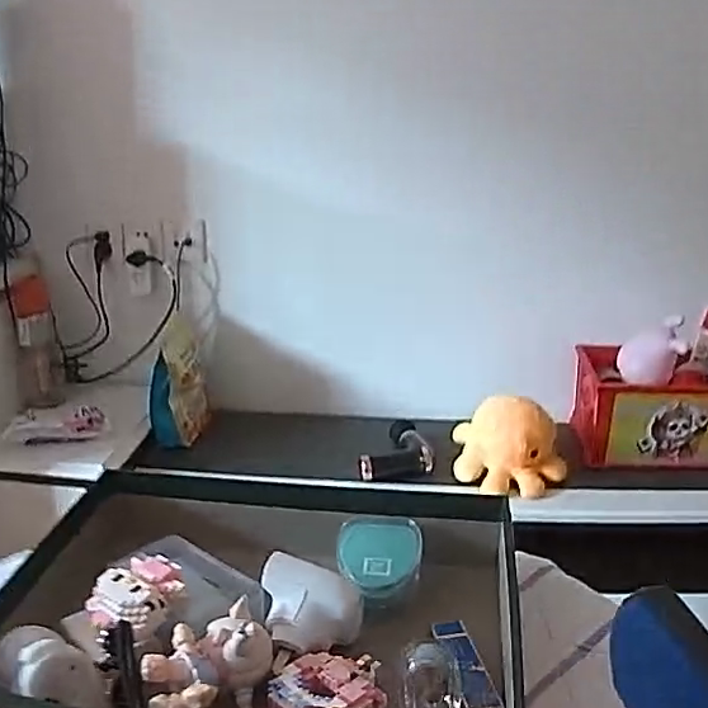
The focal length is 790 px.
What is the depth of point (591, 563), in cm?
119.0
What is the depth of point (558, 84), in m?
1.31
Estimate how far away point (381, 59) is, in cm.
136.0
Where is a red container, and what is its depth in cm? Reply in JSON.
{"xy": [690, 421], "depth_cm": 124.1}
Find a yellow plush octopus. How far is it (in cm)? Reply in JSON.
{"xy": [508, 439], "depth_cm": 123.5}
